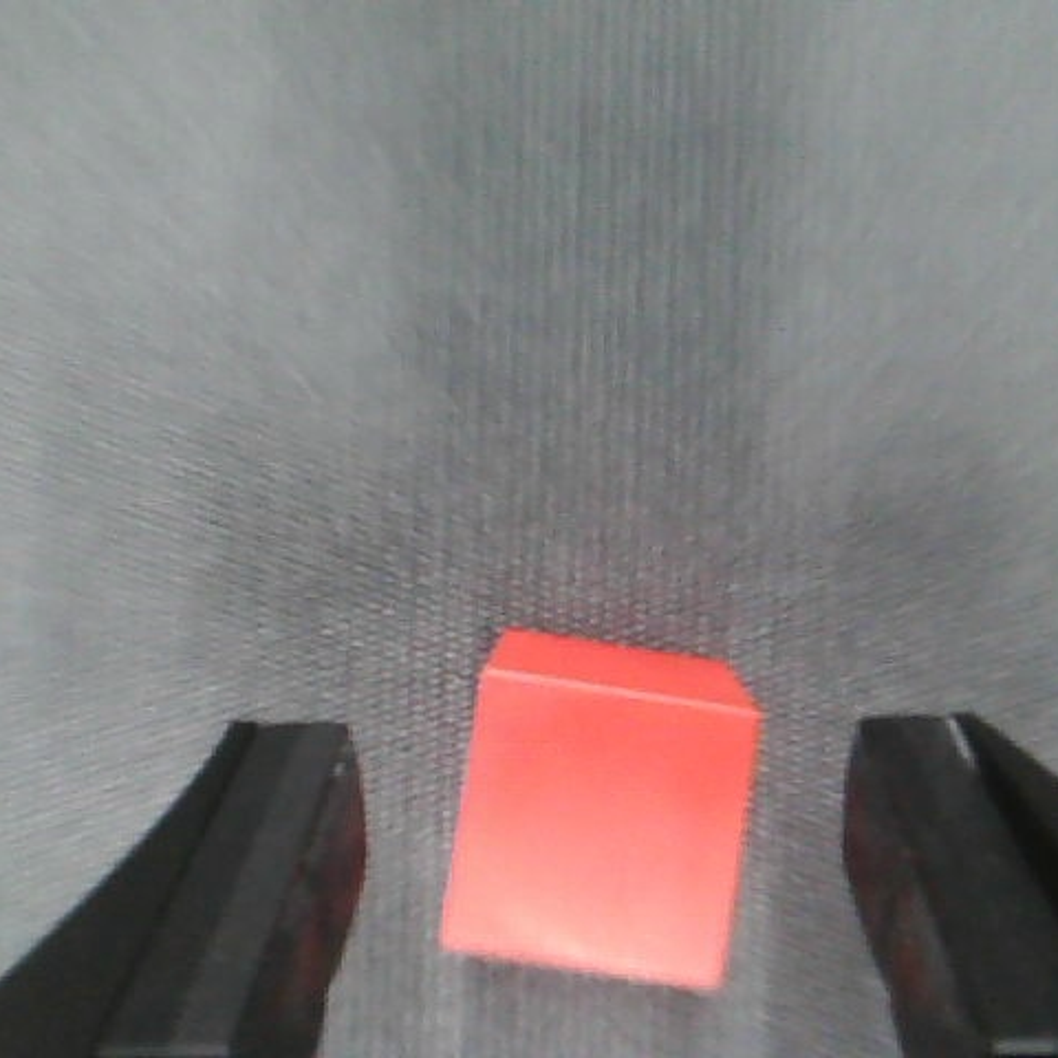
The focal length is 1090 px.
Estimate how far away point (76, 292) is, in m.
0.145
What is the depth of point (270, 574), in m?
0.147
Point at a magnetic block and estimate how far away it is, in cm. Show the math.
Location: (609, 770)
Endpoints: (465, 787), (744, 830)
Span in the image = sqrt((744 - 465)^2 + (830 - 787)^2) = 282 px
Physical span ≈ 3.4 cm
Distance from the camera = focal length * physical span / span in the image = 1090 * 3.4 / 282 = 13.1 cm
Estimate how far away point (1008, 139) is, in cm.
14.7
